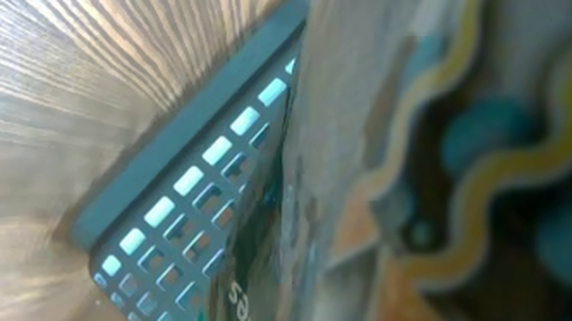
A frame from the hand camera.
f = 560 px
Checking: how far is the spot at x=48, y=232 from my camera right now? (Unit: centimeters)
46.5 cm.
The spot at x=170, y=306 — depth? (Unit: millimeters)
459 mm.
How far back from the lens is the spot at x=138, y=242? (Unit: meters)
0.470 m.
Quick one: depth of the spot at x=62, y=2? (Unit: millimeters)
255 mm.
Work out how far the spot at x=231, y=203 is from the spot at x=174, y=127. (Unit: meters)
0.085 m.
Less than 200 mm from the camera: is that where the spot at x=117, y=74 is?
No.
